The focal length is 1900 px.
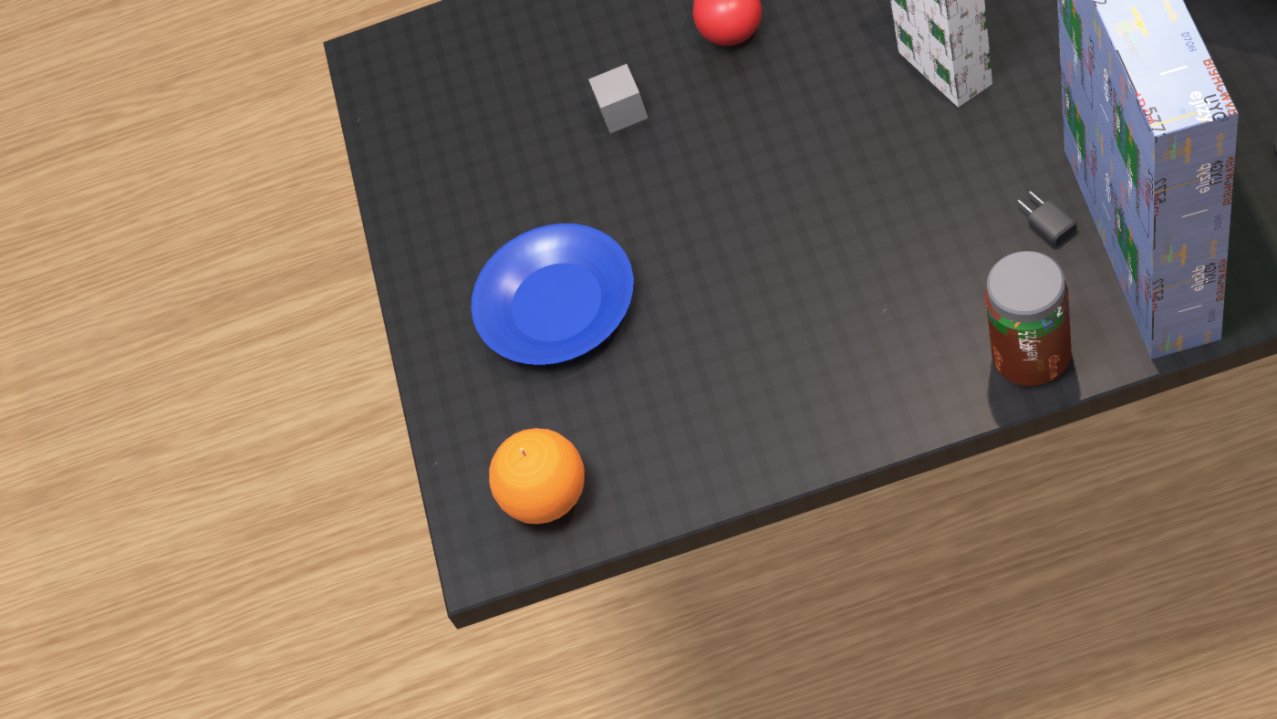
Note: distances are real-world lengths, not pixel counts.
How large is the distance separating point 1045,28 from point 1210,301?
361 millimetres

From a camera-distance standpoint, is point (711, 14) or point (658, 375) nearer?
point (658, 375)

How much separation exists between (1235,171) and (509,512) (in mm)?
664

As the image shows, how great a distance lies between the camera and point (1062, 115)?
164.5cm

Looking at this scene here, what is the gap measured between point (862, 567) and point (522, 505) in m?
0.967

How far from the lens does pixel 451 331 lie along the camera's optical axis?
1.668 meters

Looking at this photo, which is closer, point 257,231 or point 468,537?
point 468,537

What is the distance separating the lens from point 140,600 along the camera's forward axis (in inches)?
101.96

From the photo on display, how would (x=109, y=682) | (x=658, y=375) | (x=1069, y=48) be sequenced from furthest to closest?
(x=109, y=682) → (x=658, y=375) → (x=1069, y=48)

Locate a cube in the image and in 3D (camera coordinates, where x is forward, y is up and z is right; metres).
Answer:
(618, 98), at (1.714, 0.235, -0.018)

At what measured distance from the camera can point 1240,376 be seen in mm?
2404

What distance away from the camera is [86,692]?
253.4cm

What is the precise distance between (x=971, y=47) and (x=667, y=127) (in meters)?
0.287

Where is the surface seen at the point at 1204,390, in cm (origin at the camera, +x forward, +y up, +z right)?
(240.6, -3.9, 71.7)

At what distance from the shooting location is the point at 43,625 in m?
2.604

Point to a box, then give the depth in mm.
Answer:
[1152, 159], 1291 mm

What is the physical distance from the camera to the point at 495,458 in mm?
1519

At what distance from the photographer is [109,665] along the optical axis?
2548mm

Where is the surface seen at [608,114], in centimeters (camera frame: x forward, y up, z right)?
(172.4, 22.2, -2.7)
